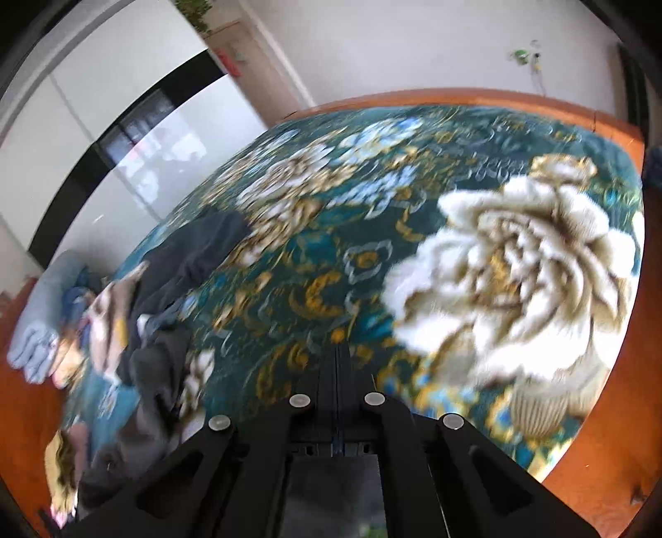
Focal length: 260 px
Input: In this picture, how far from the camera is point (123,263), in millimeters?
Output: Around 1307 millimeters.
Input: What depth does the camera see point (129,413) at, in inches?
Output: Around 12.5 inches.
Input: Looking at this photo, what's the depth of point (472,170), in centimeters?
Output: Around 26.0 centimeters.
